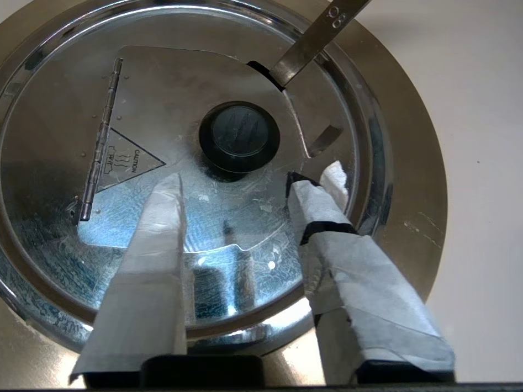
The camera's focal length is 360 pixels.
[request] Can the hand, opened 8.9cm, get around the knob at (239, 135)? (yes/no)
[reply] Yes
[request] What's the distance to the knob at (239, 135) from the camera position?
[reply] I'd estimate 19.5cm.
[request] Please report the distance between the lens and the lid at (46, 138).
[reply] Around 19.8cm.
